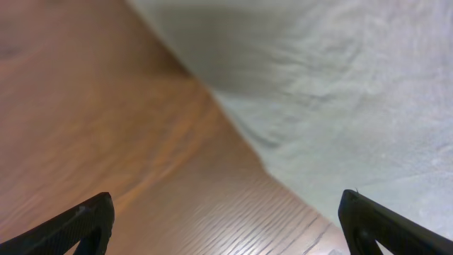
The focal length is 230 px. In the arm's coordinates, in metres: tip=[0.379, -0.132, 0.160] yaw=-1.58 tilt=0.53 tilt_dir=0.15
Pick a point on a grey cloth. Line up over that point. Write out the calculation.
Grey cloth: pixel (324, 71)
Spot straight below the gripper: (238, 171)
Offset right in the image ≈ 0.083 m
Offset up in the image ≈ 0.100 m
Image right, in the arm's axes = (cos(yaw), sin(yaw)) = (cos(-1.58), sin(-1.58)) = (-0.009, -1.000)
Image up, in the arm's axes = (-sin(yaw), cos(yaw)) = (1.000, -0.009)
Move = offset right * image right + offset up * image up = 0.083 * (-0.009, -1.000) + 0.100 * (1.000, -0.009) = (0.099, -0.084) m
Goal = tip + move = (0.379, -0.132) + (0.099, -0.084) = (0.478, -0.216) m
Distance to move = sqrt(0.099^2 + (-0.084)^2) = 0.130 m
Lined up before the move (within 0.02 m)? 0.130 >= 0.02, so no
